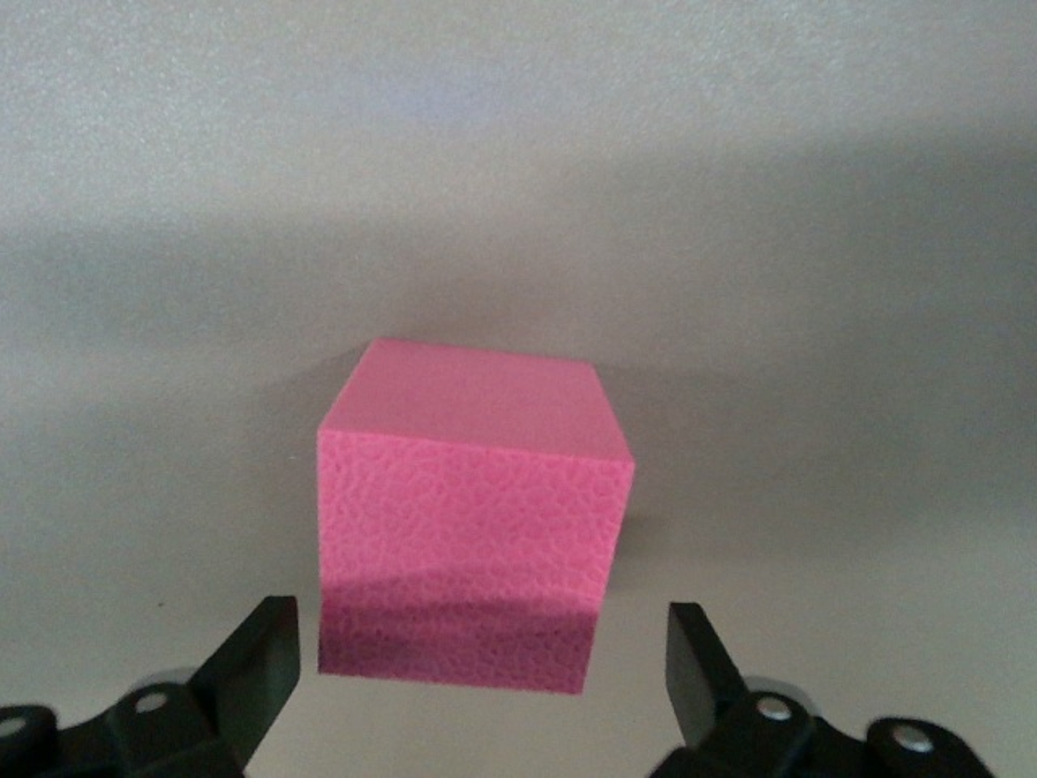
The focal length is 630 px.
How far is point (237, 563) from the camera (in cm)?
19.5
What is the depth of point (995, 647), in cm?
21.8
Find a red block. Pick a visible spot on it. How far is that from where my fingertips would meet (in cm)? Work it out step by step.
Where the fingertips would meet: at (484, 633), depth ≈ 16.4 cm
Red block: at (470, 511), depth ≈ 12.4 cm
Forward = object depth − fingertip depth = 12.4 − 16.4 = -4.0 cm
Right of the fingertips ≈ 0.0 cm
Down from the fingertips ≈ -3.9 cm
Distance = √(forward² + right² + down²) = √((-4.0)² + 0.0² + (-3.9)²) = 5.6 cm
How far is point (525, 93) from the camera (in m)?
0.15
